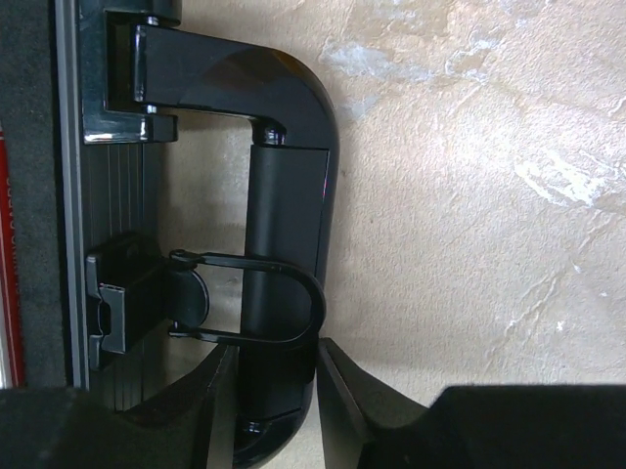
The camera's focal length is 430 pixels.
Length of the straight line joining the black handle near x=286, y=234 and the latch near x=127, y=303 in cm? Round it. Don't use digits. Five centimetres
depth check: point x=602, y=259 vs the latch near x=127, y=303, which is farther Point x=602, y=259
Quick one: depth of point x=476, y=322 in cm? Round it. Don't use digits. Fifteen centimetres
